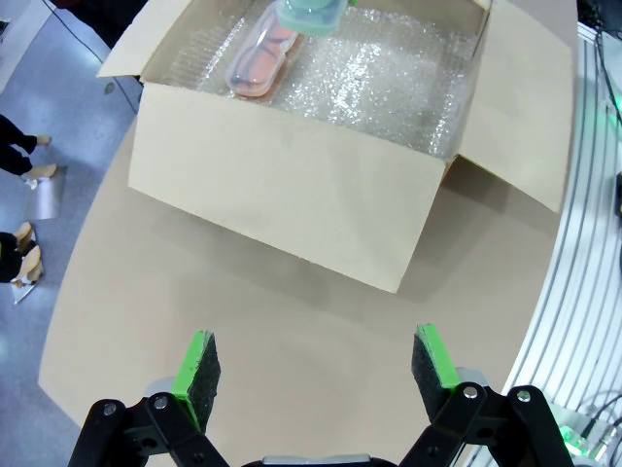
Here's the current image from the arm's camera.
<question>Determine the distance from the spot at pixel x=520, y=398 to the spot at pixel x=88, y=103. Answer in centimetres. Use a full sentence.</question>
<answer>The estimated distance from the spot at pixel x=88, y=103 to the spot at pixel x=520, y=398 is 232.4 cm.</answer>
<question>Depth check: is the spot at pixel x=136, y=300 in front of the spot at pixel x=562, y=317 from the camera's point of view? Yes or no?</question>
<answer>No.</answer>
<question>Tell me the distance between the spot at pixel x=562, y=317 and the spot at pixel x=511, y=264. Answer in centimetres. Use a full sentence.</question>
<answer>In the real scene, the spot at pixel x=562, y=317 and the spot at pixel x=511, y=264 are separated by 10.5 cm, point to point.</answer>
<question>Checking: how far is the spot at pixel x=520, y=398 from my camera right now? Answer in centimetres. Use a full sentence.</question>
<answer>Measured from the camera, the spot at pixel x=520, y=398 is 8.2 cm away.</answer>
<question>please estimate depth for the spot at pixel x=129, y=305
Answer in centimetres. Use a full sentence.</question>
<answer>The spot at pixel x=129, y=305 is at a depth of 41.4 cm.</answer>
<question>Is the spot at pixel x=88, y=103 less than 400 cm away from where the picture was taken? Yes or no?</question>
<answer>Yes.</answer>
